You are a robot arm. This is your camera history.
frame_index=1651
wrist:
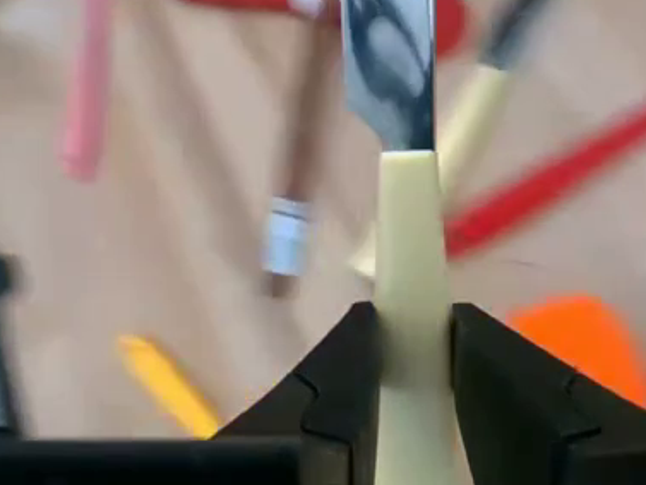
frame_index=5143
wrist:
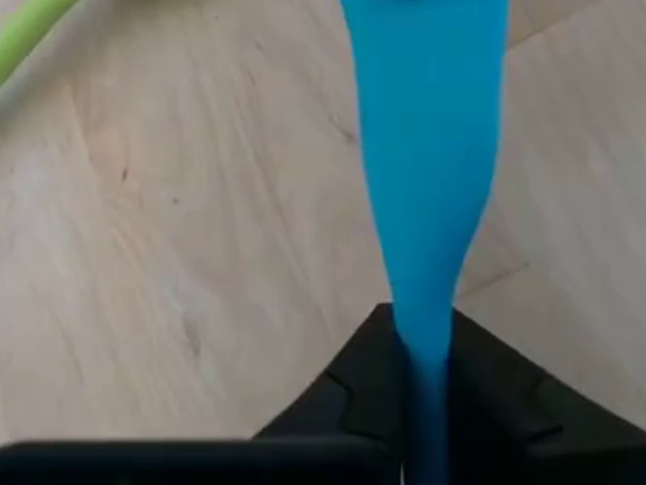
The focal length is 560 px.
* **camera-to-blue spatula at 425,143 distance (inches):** 3
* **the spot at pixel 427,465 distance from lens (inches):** 3
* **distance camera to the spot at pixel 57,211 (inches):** 7
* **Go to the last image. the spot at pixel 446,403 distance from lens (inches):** 3
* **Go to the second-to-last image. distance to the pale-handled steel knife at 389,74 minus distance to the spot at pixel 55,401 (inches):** -9
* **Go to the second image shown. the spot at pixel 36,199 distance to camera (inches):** 7
